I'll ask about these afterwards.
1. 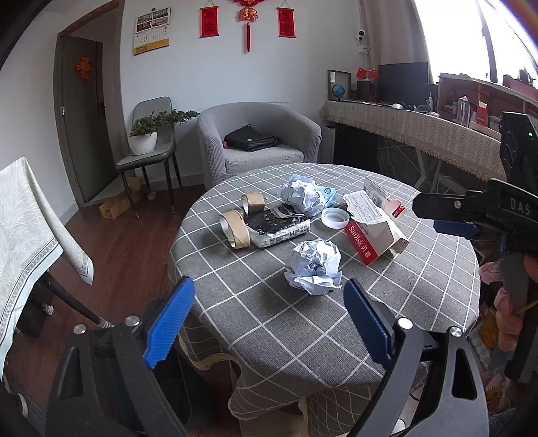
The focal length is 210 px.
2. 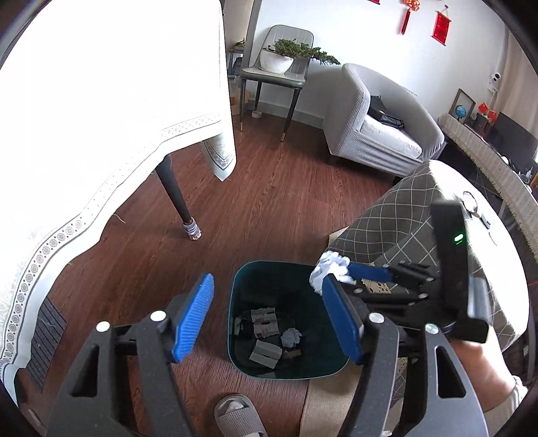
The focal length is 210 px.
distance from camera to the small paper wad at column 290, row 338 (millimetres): 521
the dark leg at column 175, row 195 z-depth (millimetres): 532
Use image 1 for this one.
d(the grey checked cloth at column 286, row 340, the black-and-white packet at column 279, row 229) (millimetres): 127
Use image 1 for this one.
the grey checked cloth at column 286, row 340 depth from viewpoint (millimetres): 145
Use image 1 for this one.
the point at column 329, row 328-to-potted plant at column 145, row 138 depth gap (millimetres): 970
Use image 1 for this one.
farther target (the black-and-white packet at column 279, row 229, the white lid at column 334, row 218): white lid
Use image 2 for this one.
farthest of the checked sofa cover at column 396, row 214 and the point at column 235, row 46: point at column 235, row 46
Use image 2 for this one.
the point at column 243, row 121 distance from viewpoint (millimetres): 1433
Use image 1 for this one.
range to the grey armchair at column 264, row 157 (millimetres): 1118
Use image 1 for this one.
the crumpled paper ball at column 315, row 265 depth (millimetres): 175
